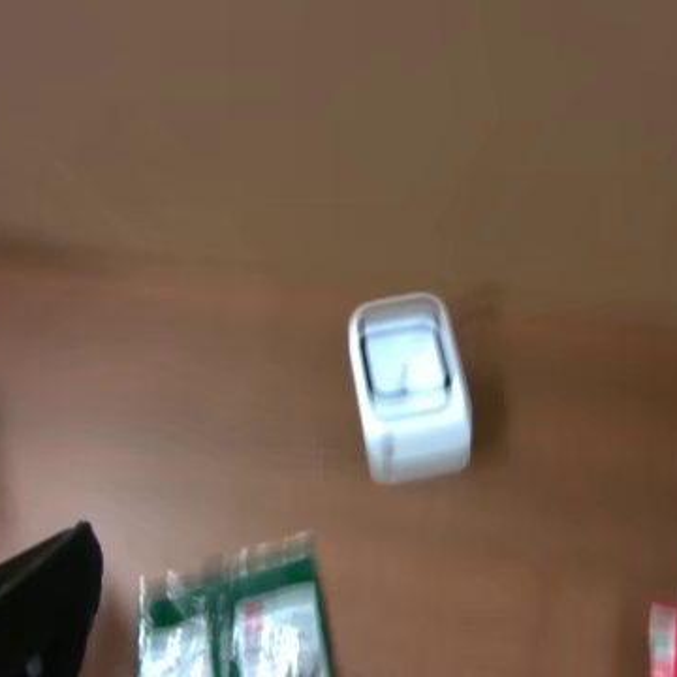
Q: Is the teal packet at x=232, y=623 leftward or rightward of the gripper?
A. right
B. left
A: B. left
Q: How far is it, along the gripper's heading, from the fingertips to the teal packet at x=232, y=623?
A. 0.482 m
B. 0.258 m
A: B. 0.258 m
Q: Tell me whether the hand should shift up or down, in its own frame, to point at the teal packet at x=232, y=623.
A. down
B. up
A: A. down
